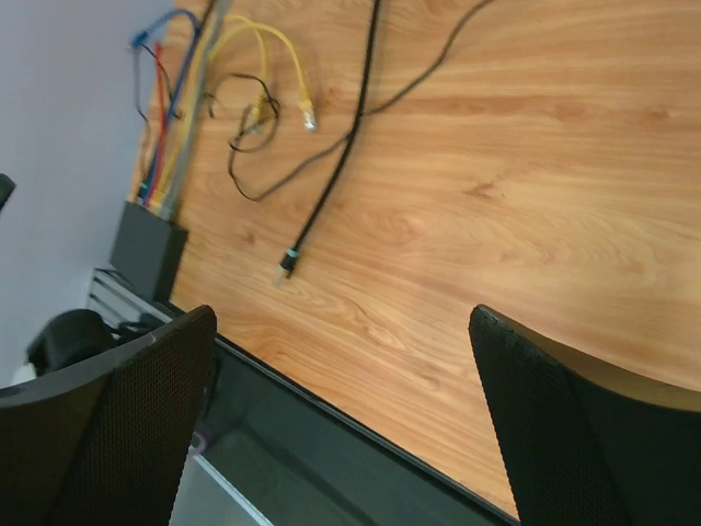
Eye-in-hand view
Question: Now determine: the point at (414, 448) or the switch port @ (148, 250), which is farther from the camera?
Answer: the switch port @ (148, 250)

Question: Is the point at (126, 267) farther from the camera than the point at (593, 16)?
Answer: yep

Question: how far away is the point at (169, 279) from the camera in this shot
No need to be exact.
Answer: 0.56 metres

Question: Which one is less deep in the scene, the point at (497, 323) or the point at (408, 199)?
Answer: the point at (497, 323)

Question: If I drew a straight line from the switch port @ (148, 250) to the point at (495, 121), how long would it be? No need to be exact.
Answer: 0.47 metres

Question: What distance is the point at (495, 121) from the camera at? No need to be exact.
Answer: 0.31 metres

